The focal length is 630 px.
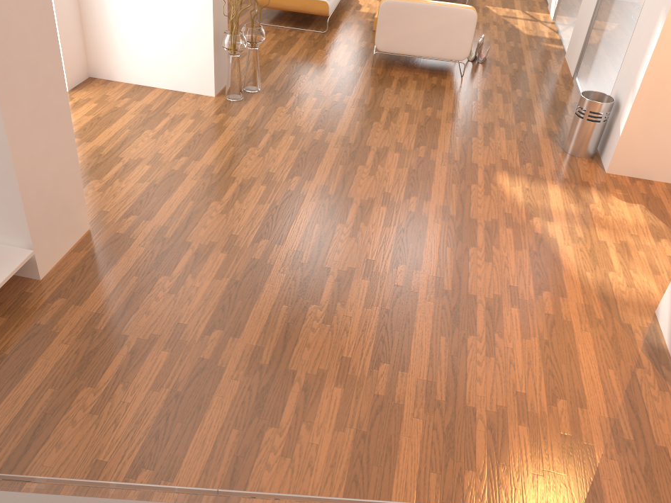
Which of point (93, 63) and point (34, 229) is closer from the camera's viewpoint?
point (34, 229)

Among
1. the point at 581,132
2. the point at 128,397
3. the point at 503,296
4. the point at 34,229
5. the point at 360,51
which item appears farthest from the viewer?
the point at 360,51

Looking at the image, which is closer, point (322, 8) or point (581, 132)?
point (581, 132)

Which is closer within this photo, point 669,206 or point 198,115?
point 669,206

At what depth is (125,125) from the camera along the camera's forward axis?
4.67 meters

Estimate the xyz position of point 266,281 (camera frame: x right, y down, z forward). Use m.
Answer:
(-0.37, 0.16, 3.32)

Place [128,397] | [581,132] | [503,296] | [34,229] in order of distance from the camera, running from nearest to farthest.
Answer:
[128,397], [34,229], [503,296], [581,132]

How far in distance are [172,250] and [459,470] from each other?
75.6 inches

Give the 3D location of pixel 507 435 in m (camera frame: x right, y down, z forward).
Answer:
(0.72, 0.77, 2.63)

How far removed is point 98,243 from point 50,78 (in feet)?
3.03

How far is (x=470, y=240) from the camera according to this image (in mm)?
3821

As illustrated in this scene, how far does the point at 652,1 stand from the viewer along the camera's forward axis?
4.43 metres

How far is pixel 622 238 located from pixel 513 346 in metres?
1.43

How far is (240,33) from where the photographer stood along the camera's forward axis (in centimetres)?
504

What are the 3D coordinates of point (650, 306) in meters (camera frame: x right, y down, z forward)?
(1.72, 0.30, 3.45)

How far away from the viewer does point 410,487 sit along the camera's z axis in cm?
238

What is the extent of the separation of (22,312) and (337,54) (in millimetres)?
4425

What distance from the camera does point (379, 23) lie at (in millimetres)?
5935

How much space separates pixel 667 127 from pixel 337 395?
10.8ft

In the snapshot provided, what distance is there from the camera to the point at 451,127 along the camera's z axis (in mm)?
5191

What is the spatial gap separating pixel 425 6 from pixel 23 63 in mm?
4042

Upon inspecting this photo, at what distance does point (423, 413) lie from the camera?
2682mm

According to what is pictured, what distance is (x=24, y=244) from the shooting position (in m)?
3.04
